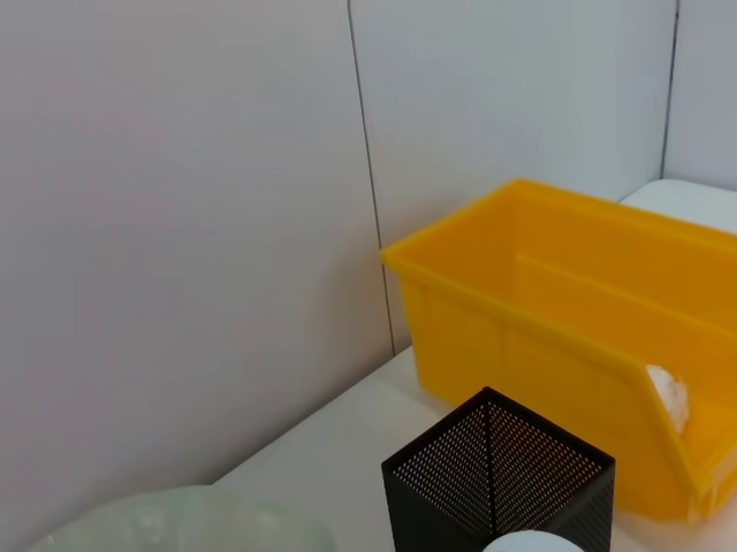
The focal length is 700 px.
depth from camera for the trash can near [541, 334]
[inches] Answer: Roughly 15 in.
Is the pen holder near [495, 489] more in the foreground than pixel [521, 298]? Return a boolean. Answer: true
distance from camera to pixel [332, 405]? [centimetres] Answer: Depth: 52 cm.
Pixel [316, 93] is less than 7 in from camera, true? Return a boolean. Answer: false
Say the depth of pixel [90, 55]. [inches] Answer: The camera is 13 in from pixel [90, 55].
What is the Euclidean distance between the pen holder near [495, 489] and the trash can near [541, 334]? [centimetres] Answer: ~9 cm
